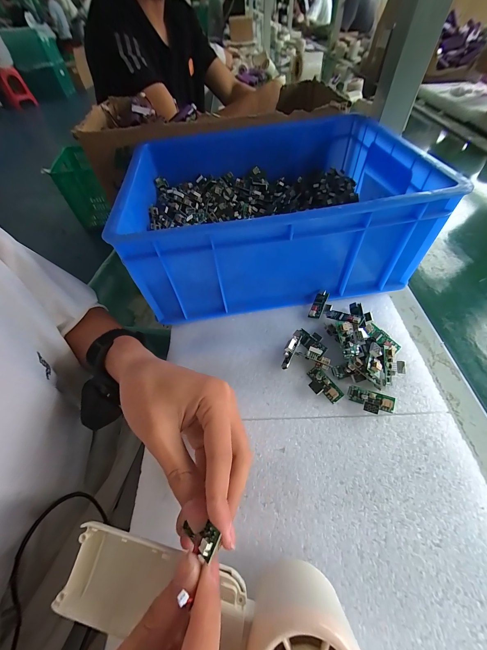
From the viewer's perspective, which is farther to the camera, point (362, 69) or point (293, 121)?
point (362, 69)

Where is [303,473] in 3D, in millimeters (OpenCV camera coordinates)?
(49, 121, 200)

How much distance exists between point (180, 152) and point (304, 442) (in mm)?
418

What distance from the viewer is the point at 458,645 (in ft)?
0.475

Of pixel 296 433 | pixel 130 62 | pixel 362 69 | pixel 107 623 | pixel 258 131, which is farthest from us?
pixel 362 69

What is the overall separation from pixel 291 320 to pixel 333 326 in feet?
0.160

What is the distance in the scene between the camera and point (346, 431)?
0.713ft

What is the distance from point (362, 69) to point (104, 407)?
2050 mm

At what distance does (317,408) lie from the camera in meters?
0.231

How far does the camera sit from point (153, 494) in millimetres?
201

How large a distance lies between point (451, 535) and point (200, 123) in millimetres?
530

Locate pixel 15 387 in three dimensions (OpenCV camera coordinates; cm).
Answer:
(-18.0, 4.9, 19.4)

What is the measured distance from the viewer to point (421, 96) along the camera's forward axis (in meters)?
0.861

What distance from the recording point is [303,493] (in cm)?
19.3

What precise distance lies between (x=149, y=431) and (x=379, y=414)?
19.6 centimetres

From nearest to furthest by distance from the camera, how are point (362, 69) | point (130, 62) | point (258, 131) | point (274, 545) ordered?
point (274, 545)
point (258, 131)
point (130, 62)
point (362, 69)

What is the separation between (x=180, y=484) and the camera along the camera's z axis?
0.155 m

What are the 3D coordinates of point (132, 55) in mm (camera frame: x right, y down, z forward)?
(-279, -676, 617)

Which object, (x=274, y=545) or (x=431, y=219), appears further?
(x=431, y=219)

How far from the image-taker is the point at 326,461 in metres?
0.204

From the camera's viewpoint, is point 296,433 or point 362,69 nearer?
point 296,433

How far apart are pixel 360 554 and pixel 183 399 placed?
16.2 centimetres

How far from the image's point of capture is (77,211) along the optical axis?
1.777m
